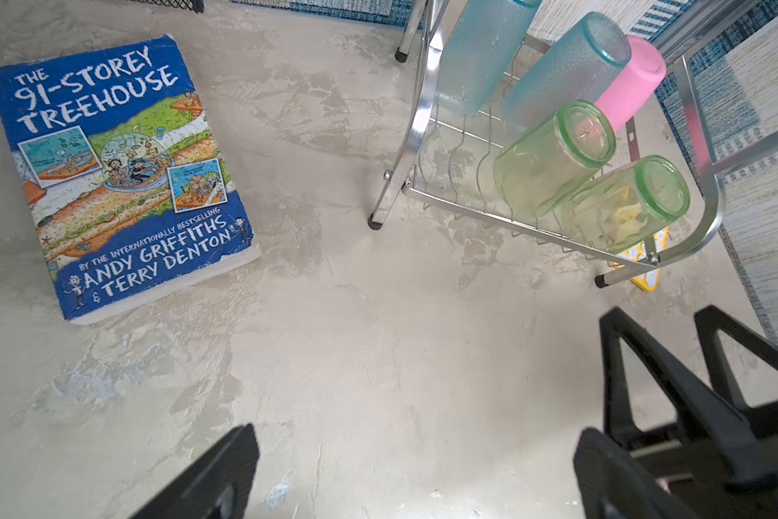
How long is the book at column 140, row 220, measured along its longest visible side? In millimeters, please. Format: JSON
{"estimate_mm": 201}
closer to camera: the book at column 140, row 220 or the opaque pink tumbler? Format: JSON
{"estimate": "book"}
